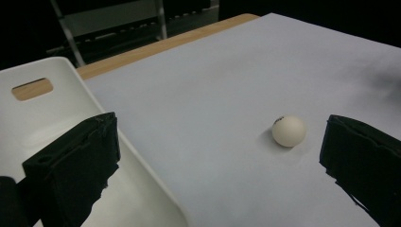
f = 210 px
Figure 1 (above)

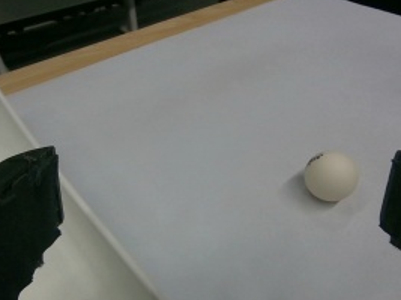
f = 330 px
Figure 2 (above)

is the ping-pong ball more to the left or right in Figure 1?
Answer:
Right.
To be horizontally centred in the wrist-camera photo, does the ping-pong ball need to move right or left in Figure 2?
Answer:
Left.
